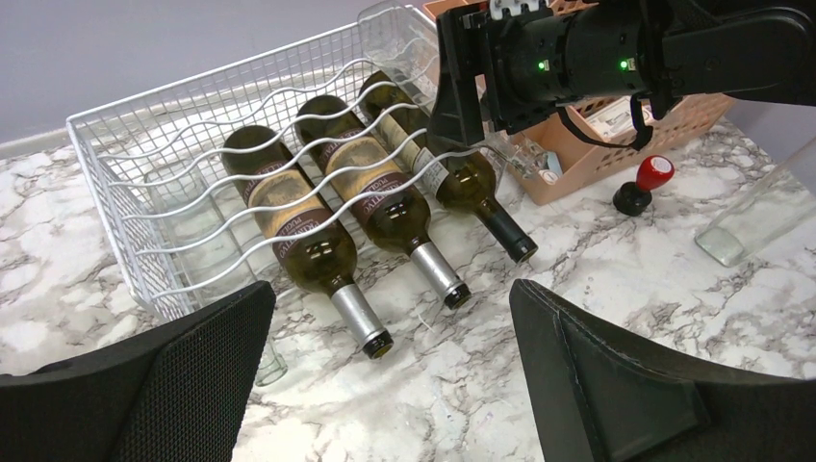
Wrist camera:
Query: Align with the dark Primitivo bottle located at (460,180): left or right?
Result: Right
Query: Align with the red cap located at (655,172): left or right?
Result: Right
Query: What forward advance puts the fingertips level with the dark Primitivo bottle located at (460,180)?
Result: ~25.6 centimetres
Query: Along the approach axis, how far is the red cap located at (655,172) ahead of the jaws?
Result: ~27.3 centimetres
